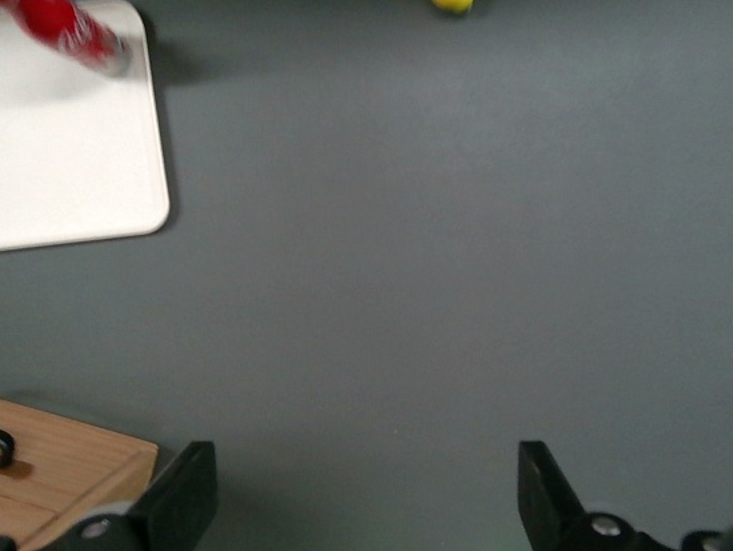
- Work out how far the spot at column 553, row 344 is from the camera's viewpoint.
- 60.8 cm
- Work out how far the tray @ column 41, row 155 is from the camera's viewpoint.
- 60.8 cm
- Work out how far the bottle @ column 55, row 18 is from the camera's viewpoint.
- 47.8 cm
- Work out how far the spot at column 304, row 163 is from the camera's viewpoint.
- 60.1 cm
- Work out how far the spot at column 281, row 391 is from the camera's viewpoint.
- 62.3 cm
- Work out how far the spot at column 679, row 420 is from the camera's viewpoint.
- 61.0 cm
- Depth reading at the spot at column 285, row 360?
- 62.0 cm
